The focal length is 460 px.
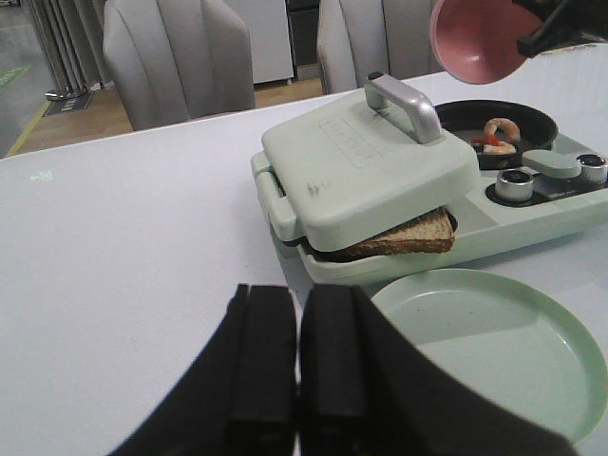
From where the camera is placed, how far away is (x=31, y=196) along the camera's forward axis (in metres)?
0.698

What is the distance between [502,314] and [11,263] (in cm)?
54.1

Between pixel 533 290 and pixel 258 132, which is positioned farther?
pixel 258 132

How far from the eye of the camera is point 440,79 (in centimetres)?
94.7

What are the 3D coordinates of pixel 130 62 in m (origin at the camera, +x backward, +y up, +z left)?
(-1.520, 0.469, 0.564)

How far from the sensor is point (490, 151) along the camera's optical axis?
0.537 meters

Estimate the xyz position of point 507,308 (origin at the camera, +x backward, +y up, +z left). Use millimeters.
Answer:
(-412, -89, -178)

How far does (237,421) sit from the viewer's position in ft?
0.233

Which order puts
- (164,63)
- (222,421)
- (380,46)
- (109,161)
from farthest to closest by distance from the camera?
(164,63)
(380,46)
(109,161)
(222,421)

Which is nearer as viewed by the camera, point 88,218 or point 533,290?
point 533,290

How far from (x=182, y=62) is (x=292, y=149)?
1295 mm

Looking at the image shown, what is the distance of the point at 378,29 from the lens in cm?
138.2

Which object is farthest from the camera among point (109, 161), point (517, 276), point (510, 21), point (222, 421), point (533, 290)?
point (109, 161)

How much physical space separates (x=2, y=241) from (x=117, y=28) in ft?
3.606

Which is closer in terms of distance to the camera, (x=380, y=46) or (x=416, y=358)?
(x=416, y=358)

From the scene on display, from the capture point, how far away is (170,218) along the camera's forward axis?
0.608 m

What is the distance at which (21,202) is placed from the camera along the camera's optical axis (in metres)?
0.684

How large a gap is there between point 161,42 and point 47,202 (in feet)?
3.593

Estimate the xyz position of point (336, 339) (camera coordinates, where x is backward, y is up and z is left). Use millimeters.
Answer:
(-93, -26, -6)

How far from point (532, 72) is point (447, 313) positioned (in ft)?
2.295

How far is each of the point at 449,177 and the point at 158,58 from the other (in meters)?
1.447

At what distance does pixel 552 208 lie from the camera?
0.441 m

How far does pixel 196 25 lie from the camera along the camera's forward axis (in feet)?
5.318
